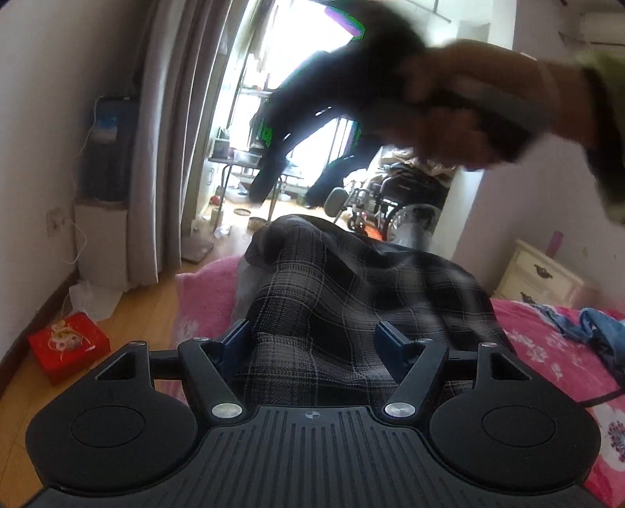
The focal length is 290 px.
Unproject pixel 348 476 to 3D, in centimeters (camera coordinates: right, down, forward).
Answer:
(0.6, 3.9, 4.2)

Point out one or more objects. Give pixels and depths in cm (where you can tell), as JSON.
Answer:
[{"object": "white bedside cabinet", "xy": [543, 277], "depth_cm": 118.6}, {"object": "red box", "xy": [68, 347]}, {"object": "blue garment", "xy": [598, 331]}, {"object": "wheelchair", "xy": [391, 199], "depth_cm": 184.3}, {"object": "pink bed cover", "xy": [203, 290], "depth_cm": 35.6}, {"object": "dark plaid garment", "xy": [351, 297]}]

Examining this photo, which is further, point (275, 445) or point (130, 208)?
point (130, 208)

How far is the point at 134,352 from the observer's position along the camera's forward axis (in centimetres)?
7.9

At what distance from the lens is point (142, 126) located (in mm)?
743

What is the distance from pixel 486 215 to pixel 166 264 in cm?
157.4

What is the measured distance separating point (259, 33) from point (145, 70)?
53.83 inches

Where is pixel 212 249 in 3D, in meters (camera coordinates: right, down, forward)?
(-0.563, -0.047, 1.538)

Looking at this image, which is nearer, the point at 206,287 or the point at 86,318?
the point at 206,287

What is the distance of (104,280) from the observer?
0.869 m

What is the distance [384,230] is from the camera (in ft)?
6.279

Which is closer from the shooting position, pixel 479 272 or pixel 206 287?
pixel 206 287

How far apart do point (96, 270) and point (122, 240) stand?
0.177m

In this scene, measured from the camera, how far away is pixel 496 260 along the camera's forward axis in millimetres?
1468

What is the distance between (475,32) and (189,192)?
7.316 feet

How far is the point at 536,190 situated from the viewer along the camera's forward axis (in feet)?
4.309

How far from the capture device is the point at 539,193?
1.318 m

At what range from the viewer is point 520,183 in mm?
1296
